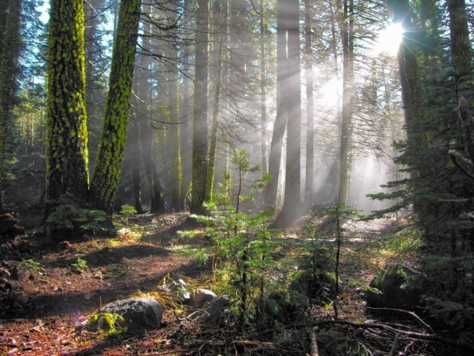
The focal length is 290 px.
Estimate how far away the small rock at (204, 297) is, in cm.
364.1
